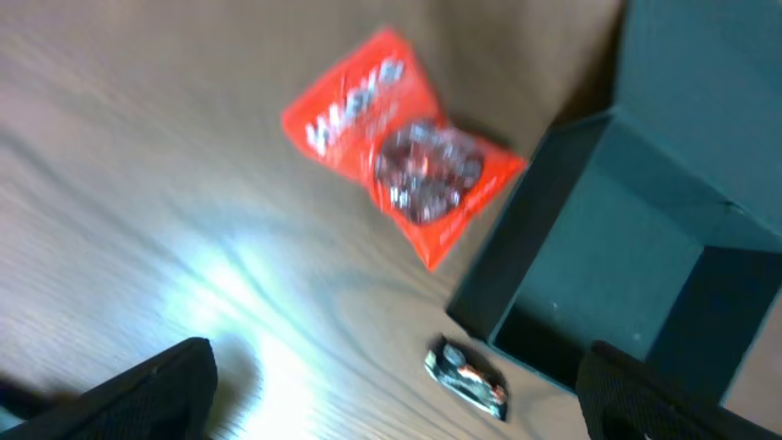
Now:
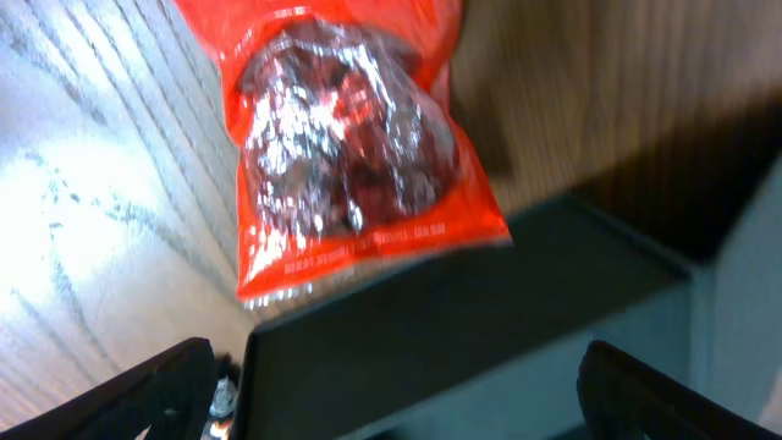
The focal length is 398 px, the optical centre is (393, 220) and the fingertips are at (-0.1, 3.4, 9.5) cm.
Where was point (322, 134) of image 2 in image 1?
[417, 176]
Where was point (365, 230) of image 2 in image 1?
[461, 201]
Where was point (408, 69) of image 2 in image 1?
[432, 127]
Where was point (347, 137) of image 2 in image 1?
[427, 170]
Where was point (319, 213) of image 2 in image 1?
[437, 207]
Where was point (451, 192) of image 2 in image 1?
[486, 161]
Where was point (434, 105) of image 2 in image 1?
[452, 132]
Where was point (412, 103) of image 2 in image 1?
[443, 137]
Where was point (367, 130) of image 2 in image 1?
[433, 161]
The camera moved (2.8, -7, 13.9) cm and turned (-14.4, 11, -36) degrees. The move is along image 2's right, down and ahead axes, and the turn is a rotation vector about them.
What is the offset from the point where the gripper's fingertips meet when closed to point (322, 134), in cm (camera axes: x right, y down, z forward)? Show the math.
In image 1: (417, 176)
Lens distortion: small
Without the rotation = (417, 176) rotated by (14.4, -11, 36) degrees = (399, 77)
Parallax in x = 399 − 322 = 77 px
Pixels from centre = 399 − 393 = 6 px
Depth = (focal length × move right − pixels from centre × move ahead) ÷ parallax = (398 × 2.8 − 6 × 13.9) ÷ 77 = (1114.4 − 83.4) ÷ 77 = 1031 ÷ 77 = 13.4 cm
Right of the camera = (x − centre x) × depth ÷ focal length = (322 − 393) × 13.4 ÷ 398 = -2.4 cm
Down from the camera = (y − centre y) × depth ÷ focal length = (134 − 220) × 13.4 ÷ 398 = -2.9 cm
Offset = (right, down, depth) − fingertips = (-2.4, -2.9, 13.4) − (-0.1, 3.4, 9.5) = (-2.3, -6.3, 3.9) cm
Between the fingers? no
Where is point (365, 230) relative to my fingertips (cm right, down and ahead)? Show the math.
In image 1: (461, 201)
Lens distortion: small
Without the rotation = (461, 201) rotated by (14.4, -11, 36) degrees = (419, 127)
Parallax in y = 127 − 230 = -103 px
Pixels from centre = 127 − 220 = -93 px
Depth = (focal length × move down − pixels from centre × move ahead) ÷ parallax = (398 × (-7) − (-93) × 13.9) ÷ (-103) = (-2786 − (-1292.7)) ÷ (-103) = -1493.3 ÷ (-103) = 14.5 cm
Right of the camera = (x − centre x) × depth ÷ focal length = (365 − 393) × 14.5 ÷ 398 = -1.0 cm
Down from the camera = (y − centre y) × depth ÷ focal length = (230 − 220) × 14.5 ÷ 398 = 0.4 cm
Offset = (right, down, depth) − fingertips = (-1.0, 0.4, 14.5) − (-0.1, 3.4, 9.5) = (-0.9, -3.0, 5.0) cm
Between the fingers? no
